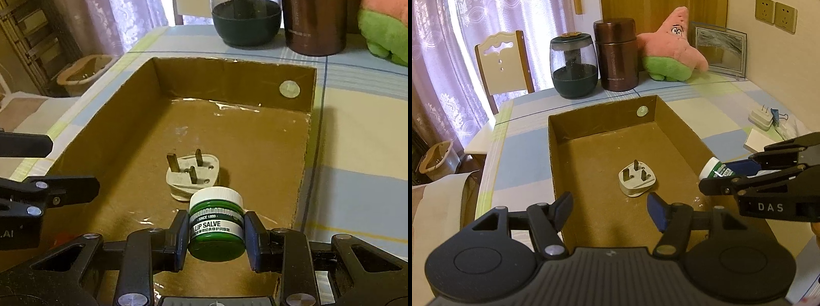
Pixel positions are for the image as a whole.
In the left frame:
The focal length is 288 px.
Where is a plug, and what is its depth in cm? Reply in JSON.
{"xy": [192, 177], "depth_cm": 25.0}
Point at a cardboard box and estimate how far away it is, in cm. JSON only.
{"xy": [236, 76], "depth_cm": 33.6}
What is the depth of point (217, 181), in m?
0.262
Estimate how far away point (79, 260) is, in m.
0.070
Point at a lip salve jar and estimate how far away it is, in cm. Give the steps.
Position in the image: (216, 221)
Opposite edges: (216, 186), (216, 262)
Size in pixels = 262 − 186 = 76 px
True size ≈ 3.6 cm
Distance from the camera = focal length × true size / size in pixels = 288 × 3.6 / 76 = 13.6 cm
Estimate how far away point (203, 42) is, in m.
0.511
